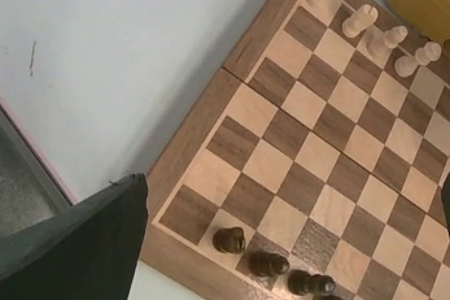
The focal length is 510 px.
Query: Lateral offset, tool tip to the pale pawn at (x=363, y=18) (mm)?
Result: Right: 54 mm.
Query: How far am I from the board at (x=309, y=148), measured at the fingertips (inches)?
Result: About 9.4 in.
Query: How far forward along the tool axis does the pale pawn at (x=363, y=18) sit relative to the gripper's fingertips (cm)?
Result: About 23.8 cm.
